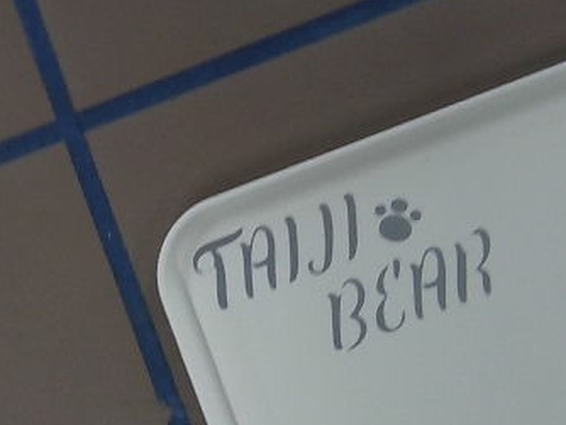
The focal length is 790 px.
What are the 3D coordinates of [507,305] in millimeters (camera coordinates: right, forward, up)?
(102, 363, -43)

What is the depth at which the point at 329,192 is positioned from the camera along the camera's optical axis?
0.361 metres

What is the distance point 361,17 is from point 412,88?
3.9 centimetres

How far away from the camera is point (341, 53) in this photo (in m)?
0.364

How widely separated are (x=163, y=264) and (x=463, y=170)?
14.1 centimetres

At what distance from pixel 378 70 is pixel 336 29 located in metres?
0.026

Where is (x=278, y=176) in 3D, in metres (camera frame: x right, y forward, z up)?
(-0.002, 0.349, 0.016)

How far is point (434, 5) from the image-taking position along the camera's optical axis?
36.5 cm

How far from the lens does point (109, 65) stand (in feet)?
1.186

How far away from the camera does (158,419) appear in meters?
0.359

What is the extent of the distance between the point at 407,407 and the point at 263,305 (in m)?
0.081

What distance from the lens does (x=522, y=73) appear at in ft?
1.198

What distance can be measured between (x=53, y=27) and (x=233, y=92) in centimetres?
8.7

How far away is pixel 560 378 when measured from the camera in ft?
1.189

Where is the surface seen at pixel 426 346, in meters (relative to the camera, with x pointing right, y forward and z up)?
(0.065, 0.361, -0.061)

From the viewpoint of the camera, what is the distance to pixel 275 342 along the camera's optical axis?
1.180 feet

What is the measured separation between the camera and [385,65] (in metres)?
0.364

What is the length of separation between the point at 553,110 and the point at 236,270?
159 millimetres
